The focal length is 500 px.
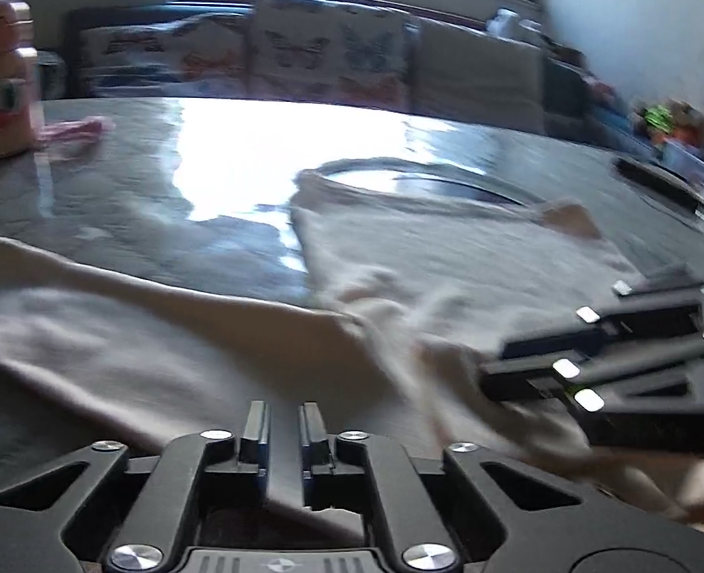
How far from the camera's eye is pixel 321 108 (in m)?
0.63

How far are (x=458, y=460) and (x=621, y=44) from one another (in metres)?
2.71

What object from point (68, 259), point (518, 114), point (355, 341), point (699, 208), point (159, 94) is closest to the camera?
point (355, 341)

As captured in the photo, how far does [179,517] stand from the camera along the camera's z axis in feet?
0.22

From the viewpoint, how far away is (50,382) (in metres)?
0.18

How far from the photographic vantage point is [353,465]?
103 millimetres

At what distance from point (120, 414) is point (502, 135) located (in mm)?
657

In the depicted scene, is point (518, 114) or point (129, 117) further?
point (518, 114)

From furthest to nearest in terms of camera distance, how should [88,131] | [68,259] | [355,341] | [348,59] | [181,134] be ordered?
[348,59]
[181,134]
[88,131]
[68,259]
[355,341]

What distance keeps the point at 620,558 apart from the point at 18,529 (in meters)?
0.09

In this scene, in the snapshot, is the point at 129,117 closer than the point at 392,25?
Yes

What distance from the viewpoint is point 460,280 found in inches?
12.95

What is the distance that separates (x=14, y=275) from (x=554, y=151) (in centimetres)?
69.0

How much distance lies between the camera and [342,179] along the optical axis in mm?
437

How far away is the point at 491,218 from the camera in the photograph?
0.43 metres

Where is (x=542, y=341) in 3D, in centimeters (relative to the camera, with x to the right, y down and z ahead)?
(8.9, 2.5, 22.1)

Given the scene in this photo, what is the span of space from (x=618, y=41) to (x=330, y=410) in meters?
2.67

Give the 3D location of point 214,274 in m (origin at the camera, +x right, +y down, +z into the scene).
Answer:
(-0.080, -0.007, 0.284)

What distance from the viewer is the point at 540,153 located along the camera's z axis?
2.141 feet

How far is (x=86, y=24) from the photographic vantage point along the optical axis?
59.67 inches

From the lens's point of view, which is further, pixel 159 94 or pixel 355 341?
pixel 159 94

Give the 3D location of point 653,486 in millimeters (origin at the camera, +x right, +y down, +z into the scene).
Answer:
(138, 87, 183)

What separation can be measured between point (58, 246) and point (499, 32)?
228.6 centimetres
